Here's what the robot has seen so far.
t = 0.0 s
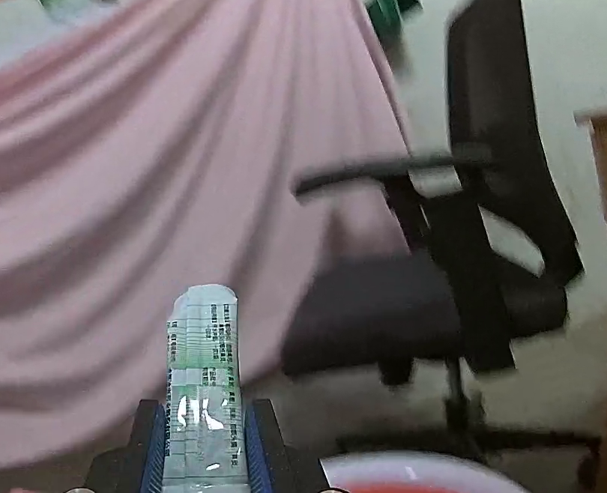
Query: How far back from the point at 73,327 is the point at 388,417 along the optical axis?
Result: 29.0 cm
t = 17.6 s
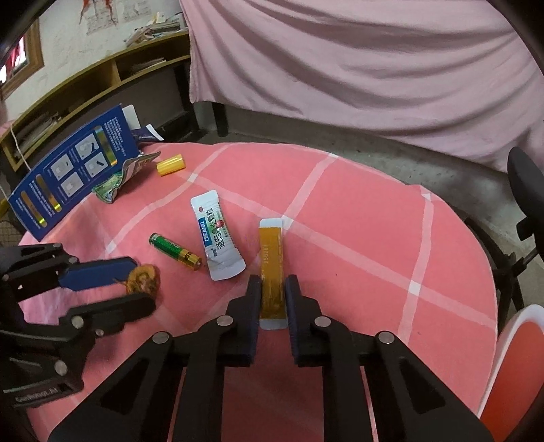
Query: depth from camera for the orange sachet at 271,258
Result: 12.4 cm
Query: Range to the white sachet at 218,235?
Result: 14.1 cm
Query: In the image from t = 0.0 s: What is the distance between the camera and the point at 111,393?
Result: 94.5 cm
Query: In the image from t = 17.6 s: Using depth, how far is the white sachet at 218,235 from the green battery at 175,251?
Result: 3.2 cm
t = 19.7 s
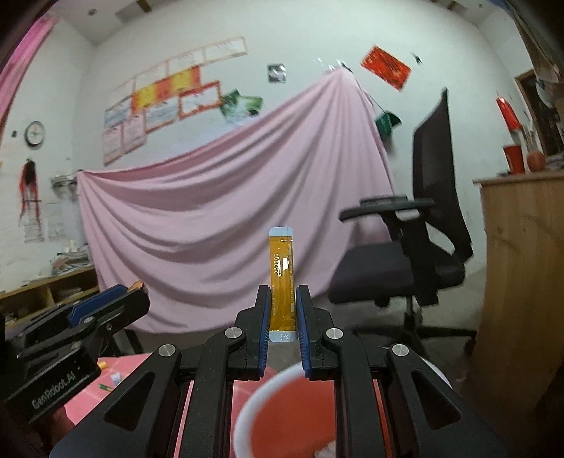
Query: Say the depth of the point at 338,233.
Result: 102.3 cm
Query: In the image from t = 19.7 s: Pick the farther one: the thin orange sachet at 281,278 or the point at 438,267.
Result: The point at 438,267
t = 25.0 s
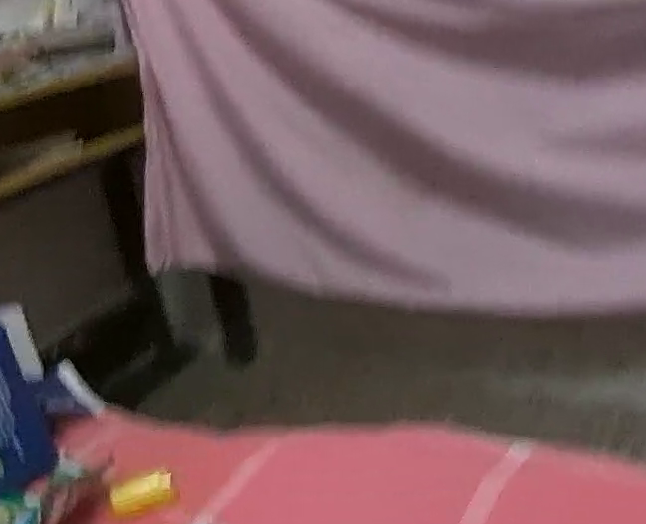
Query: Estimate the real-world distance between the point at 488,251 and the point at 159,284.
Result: 87.2 cm
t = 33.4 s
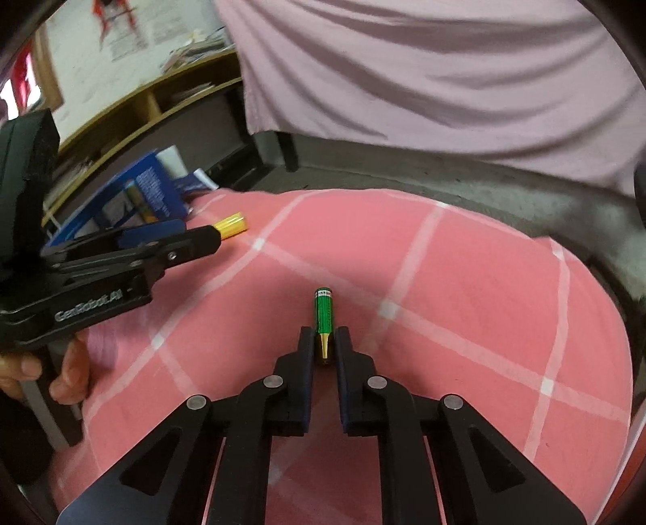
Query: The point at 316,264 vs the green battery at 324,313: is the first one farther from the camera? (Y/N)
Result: Y
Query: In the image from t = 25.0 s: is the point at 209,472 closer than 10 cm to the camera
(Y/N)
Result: N
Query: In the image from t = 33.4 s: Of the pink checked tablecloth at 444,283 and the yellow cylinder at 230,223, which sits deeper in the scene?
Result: The yellow cylinder
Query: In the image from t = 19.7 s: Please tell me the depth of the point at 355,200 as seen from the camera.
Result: 100.7 cm
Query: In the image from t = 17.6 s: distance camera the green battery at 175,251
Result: 12.6 cm
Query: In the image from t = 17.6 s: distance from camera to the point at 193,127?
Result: 125.1 cm
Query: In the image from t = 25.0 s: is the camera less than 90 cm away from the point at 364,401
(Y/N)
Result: N
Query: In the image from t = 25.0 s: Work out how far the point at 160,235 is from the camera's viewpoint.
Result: 113.1 cm
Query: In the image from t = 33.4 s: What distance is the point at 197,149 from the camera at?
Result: 102.6 cm
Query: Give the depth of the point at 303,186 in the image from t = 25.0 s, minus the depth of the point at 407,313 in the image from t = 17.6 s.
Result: 92.5 cm
